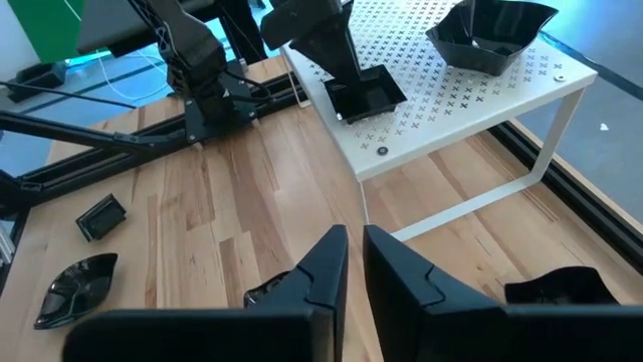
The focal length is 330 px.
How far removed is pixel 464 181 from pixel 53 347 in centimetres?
54.6

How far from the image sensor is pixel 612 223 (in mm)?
337

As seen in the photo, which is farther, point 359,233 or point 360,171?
point 359,233

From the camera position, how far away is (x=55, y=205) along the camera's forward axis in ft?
1.781

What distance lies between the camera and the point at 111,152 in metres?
0.571

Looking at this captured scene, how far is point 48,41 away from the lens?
2.696 metres

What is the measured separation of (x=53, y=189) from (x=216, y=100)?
31.9cm

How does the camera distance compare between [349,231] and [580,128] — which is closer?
[349,231]

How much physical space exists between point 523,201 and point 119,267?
1.742ft

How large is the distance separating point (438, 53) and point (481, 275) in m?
0.238

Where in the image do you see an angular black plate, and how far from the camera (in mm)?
[493,36], 330 mm

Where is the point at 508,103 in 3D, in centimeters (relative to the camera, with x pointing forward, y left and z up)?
(27.8, -15.6, 6.7)

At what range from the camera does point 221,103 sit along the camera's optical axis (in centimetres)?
54.2

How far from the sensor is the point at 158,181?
1.748 feet

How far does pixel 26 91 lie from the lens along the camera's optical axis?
2.659 meters

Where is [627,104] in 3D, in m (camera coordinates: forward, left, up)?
(1.504, -1.400, 0.361)

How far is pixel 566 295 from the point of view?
1.015 ft

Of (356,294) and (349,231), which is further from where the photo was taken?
(349,231)
